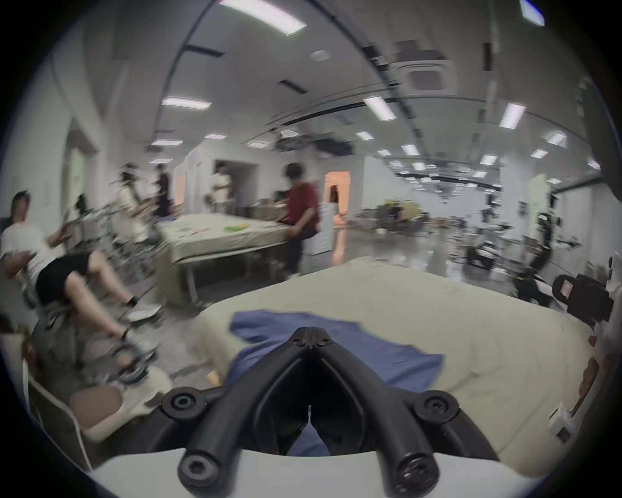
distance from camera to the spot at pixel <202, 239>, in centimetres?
112cm

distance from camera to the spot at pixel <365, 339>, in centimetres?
44cm

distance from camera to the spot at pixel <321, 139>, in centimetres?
620cm

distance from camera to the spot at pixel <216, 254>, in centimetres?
121cm

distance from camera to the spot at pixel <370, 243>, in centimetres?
449cm

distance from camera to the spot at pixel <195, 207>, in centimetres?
574cm

